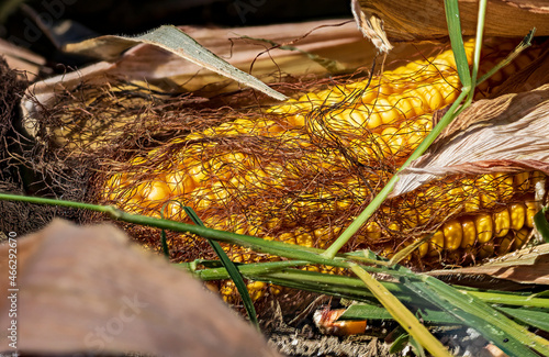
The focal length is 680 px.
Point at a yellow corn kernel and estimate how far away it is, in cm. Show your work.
Position in the image: (452, 234)
Opposite edges: (451, 249), (452, 220)
Size in the image = sqrt((452 - 451)^2 + (249 - 220)^2) = 29 px
Real size: about 1.0 cm
Distance = focal length * real size / size in the image = 680 * 1.0 / 29 = 23.4 cm
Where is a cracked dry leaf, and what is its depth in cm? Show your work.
Position in the image: (170, 45)
Opposite edges: (67, 45), (284, 96)
Size in the image = sqrt((284 - 67)^2 + (96 - 45)^2) = 223 px
Real size: about 7.5 cm
Distance = focal length * real size / size in the image = 680 * 7.5 / 223 = 22.9 cm
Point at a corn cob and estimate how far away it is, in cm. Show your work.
Position in the image: (304, 164)
Opposite edges: (110, 177), (538, 177)
Size in the image = 538 - 110 = 428 px
Real size: about 14.6 cm
Distance = focal length * real size / size in the image = 680 * 14.6 / 428 = 23.2 cm
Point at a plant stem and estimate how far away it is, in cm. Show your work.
Position in the image: (394, 179)
Opposite edges: (328, 256), (469, 89)
Size in the image = sqrt((469 - 328)^2 + (256 - 89)^2) = 219 px
Real size: about 6.0 cm
Distance = focal length * real size / size in the image = 680 * 6.0 / 219 = 18.6 cm
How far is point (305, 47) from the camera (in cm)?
26.2
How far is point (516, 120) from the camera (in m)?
0.211
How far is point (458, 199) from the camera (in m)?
0.232
